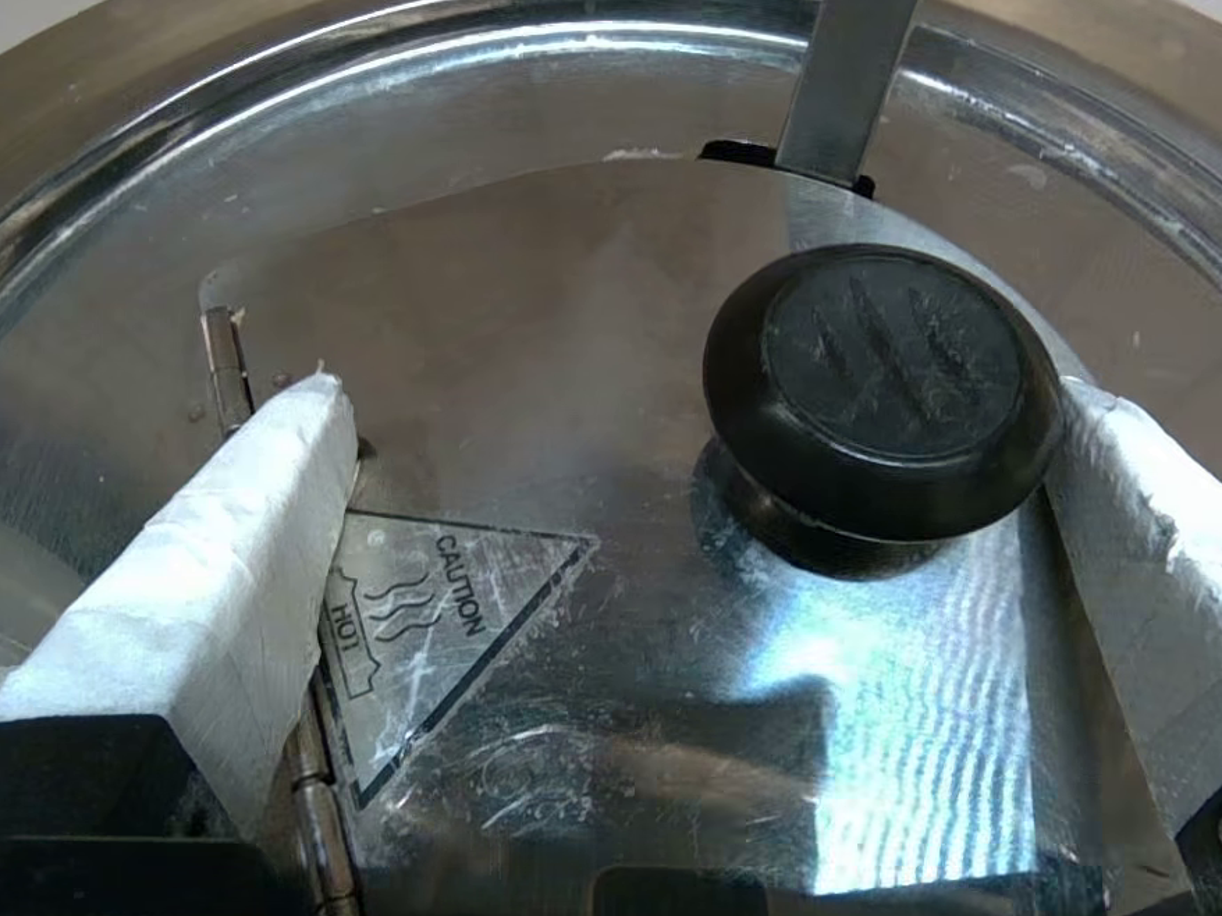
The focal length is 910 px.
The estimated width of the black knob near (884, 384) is 4.3 centimeters.
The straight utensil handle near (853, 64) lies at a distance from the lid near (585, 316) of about 5.7 centimeters.
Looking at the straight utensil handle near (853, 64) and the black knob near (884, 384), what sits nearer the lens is the black knob.
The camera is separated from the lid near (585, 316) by 13.6 centimeters.
